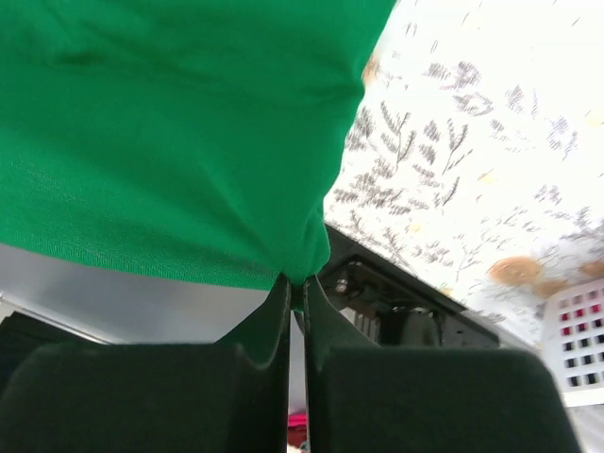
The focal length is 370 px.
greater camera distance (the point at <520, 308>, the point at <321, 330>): the point at <520, 308>
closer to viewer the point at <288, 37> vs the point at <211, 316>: the point at <288, 37>
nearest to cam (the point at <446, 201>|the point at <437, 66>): the point at <437, 66>
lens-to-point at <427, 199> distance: 26.7 cm
